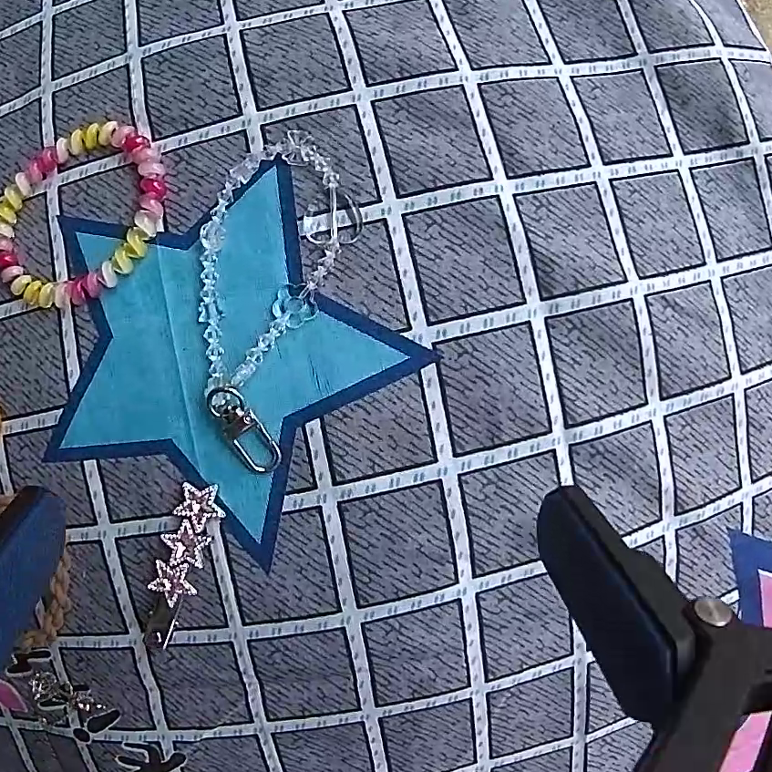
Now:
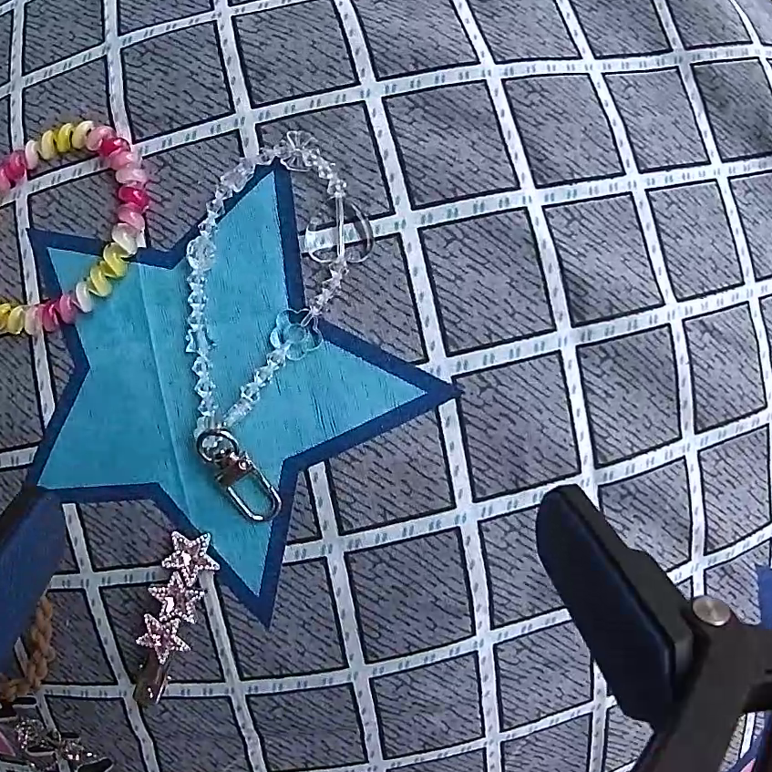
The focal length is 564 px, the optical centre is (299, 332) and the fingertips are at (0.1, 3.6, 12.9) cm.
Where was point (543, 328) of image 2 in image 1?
[514, 301]
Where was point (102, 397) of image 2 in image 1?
[123, 363]
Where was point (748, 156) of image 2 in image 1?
[710, 148]
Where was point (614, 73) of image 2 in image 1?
[582, 76]
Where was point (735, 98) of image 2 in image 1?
[696, 96]
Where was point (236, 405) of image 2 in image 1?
[242, 366]
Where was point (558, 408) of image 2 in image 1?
[528, 373]
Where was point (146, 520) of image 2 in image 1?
[160, 474]
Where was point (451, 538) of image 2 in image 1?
[434, 489]
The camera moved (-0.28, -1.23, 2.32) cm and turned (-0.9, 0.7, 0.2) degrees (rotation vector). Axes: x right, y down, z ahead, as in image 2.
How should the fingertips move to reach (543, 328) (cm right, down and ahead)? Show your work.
Match in image 1: (514, 301)
Lens distortion: too large to triangulate
Depth ≈ 15.6 cm
Right of the camera ≈ 7.2 cm
Down from the camera ≈ -0.1 cm
Offset = (right, down, depth) − fingertips = (7.2, -0.1, 15.6) − (0.1, 3.6, 12.9) = (7.1, -3.7, 2.7) cm
Between the fingers? no
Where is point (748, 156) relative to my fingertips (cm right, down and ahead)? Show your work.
Match in image 1: (710, 148)
Lens distortion: too large to triangulate
Depth ≈ 15.0 cm
Right of the camera ≈ 16.5 cm
Down from the camera ≈ -6.5 cm
Offset = (right, down, depth) − fingertips = (16.5, -6.5, 15.0) − (0.1, 3.6, 12.9) = (16.4, -10.1, 2.1) cm
Between the fingers? no
